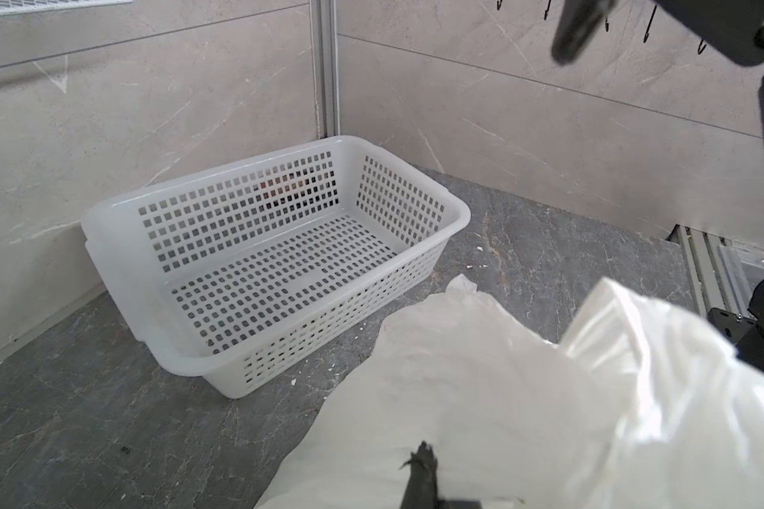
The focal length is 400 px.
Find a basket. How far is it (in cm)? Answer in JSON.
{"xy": [247, 256], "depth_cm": 53.0}
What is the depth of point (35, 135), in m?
0.386
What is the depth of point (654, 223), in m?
0.768
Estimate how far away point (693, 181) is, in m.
0.709
